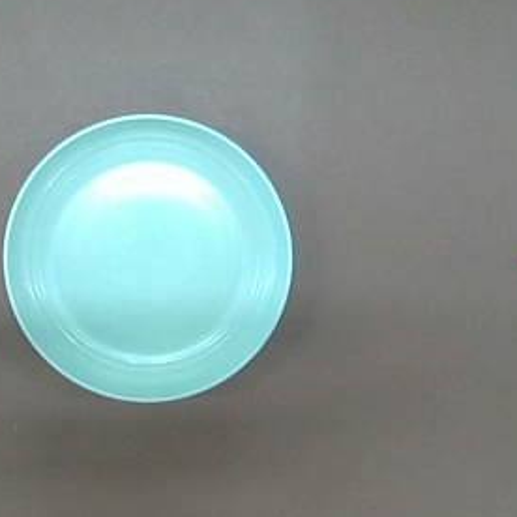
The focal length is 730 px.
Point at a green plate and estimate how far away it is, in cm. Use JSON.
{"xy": [148, 251], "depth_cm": 51.5}
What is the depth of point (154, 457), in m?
0.55
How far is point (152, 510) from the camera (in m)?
0.55
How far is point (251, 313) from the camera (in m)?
0.51
